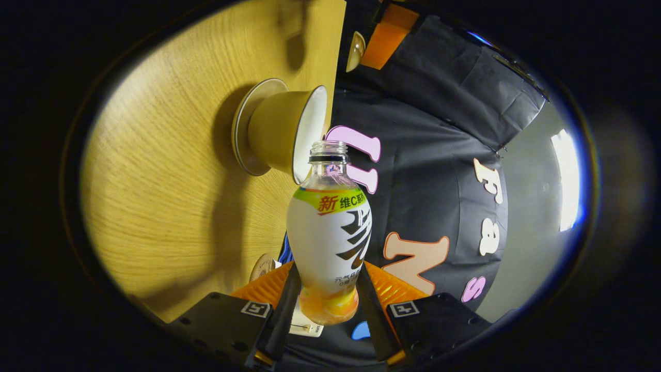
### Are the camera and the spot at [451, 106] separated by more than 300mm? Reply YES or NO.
YES

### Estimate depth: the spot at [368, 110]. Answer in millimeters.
Roughly 714mm from the viewpoint.

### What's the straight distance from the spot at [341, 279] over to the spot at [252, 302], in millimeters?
63mm or so.

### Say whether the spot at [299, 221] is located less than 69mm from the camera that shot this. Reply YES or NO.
NO

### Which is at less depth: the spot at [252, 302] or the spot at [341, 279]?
That's the spot at [252, 302].

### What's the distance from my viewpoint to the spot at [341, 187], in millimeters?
99mm from the camera.

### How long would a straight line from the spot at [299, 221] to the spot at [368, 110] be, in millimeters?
roughly 798mm

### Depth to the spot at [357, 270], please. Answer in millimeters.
Approximately 108mm.

